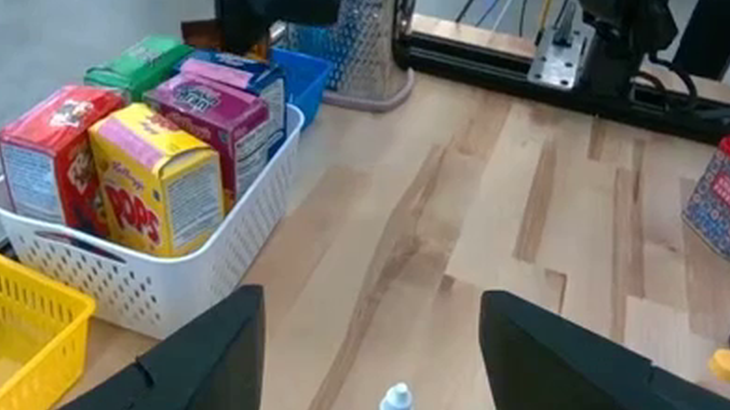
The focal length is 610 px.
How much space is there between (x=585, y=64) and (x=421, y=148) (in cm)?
22.5

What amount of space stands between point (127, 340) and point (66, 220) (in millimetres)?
91

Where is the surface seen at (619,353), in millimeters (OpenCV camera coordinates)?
(33, 19, 81)

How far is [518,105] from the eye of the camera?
2.272 feet

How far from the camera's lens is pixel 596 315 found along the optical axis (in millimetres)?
447

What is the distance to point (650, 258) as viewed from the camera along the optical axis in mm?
506

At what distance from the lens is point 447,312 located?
43.2 cm

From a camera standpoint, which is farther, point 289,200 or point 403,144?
point 403,144

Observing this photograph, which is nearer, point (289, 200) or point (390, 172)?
point (289, 200)

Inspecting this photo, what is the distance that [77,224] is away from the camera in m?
0.340

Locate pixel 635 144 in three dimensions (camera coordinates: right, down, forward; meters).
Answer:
(0.281, -0.063, 0.651)

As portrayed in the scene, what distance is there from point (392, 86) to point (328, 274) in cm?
28.5

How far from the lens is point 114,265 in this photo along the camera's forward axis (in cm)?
33.0

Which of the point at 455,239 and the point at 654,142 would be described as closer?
the point at 455,239

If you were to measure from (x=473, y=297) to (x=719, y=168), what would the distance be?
243 mm

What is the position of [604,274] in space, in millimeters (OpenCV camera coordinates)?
(185, 54, 483)

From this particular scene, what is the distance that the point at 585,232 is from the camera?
0.523 meters

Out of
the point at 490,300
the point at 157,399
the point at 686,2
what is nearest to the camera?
the point at 157,399

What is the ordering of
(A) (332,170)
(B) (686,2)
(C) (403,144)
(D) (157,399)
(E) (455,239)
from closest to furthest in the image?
(D) (157,399) < (E) (455,239) < (A) (332,170) < (C) (403,144) < (B) (686,2)

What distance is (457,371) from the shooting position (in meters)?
0.393

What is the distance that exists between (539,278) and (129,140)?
0.315 m

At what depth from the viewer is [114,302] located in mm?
359

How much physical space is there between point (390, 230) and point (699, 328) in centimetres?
23.5
